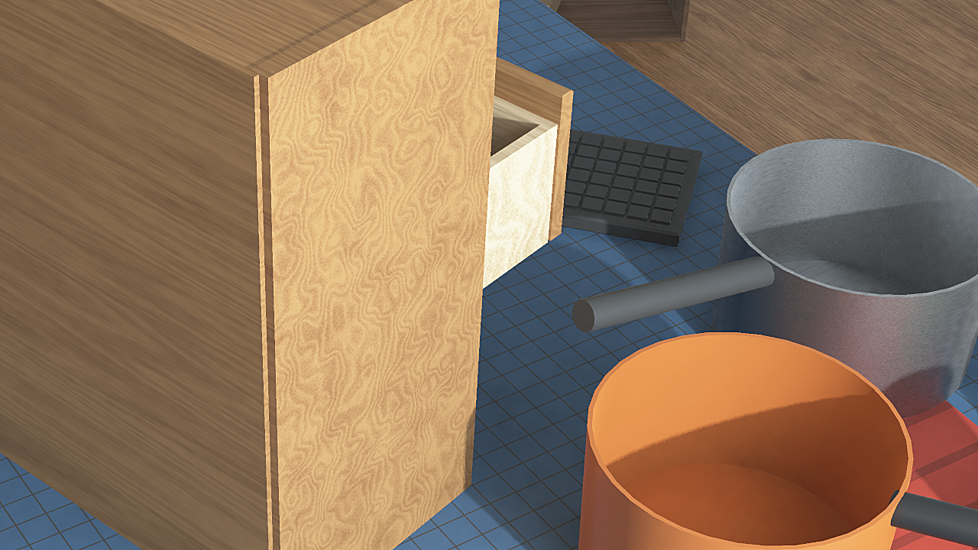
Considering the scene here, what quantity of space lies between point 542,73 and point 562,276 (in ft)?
1.019

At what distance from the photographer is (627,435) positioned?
4.053ft

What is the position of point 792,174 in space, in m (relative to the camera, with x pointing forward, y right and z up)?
(1.427, 0.233, 0.077)

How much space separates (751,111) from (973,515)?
79.63 inches

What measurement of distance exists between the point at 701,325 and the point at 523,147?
306mm

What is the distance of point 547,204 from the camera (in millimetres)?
1228

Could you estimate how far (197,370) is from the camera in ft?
3.471

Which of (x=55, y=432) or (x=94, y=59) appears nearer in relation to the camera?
(x=94, y=59)

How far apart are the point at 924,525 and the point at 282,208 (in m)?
0.428

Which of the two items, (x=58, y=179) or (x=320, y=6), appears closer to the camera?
(x=320, y=6)

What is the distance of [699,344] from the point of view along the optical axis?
4.004 ft

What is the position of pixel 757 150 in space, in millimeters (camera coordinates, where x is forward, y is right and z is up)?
(2962, 428, 199)

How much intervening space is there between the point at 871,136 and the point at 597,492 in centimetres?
199.8

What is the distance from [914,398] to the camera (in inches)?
52.30

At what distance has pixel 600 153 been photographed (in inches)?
62.06

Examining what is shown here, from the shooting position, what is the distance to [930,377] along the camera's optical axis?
132.1 centimetres

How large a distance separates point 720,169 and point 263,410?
66.6 cm

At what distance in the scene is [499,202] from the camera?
1.176m

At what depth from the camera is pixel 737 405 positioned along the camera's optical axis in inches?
49.30

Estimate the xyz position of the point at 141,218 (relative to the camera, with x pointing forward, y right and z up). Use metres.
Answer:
(1.023, -0.191, 0.031)

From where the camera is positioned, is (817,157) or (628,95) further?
(628,95)

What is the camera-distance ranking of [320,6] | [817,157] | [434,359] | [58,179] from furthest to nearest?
1. [817,157]
2. [434,359]
3. [58,179]
4. [320,6]

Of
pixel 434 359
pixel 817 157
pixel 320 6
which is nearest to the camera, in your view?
pixel 320 6
